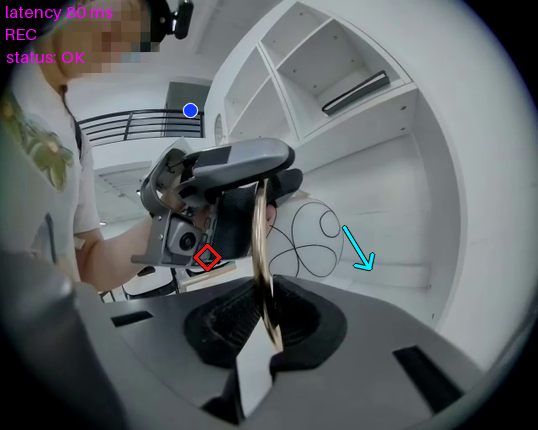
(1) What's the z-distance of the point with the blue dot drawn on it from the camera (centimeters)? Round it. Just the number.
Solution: 207
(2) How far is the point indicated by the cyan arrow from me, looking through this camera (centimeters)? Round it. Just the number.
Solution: 39
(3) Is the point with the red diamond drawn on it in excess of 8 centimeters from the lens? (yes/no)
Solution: yes
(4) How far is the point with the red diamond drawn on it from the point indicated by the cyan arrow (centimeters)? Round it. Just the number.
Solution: 56
